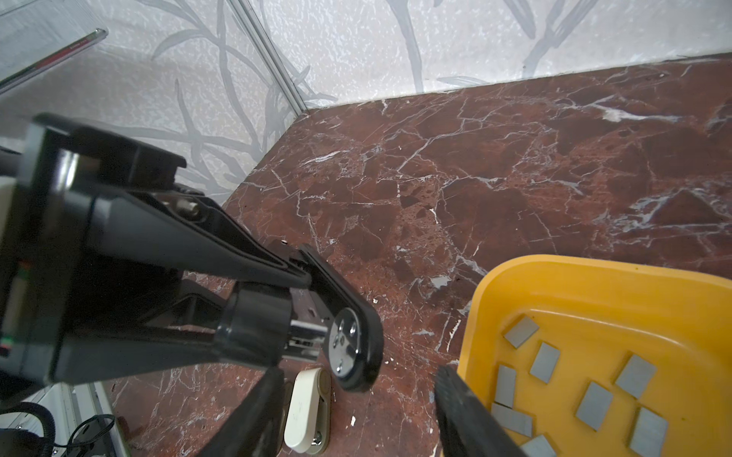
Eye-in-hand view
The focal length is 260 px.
> How far does the black stapler near (357, 347) sit from the gripper fingertips (cm)? Leave out the unit.
1.6
